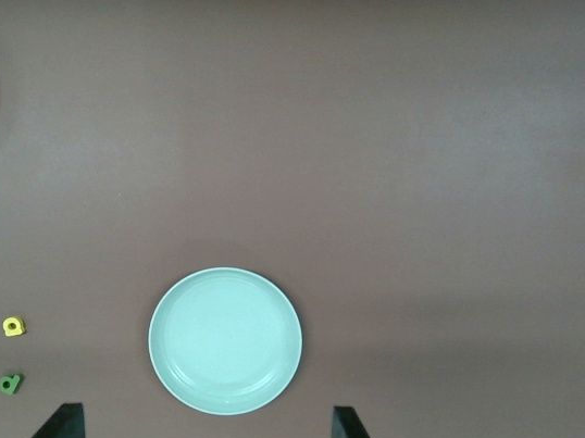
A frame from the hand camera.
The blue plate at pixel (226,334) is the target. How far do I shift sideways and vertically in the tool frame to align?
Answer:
0.003 m left, 0.082 m down
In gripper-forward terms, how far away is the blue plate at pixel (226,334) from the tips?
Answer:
0.392 m
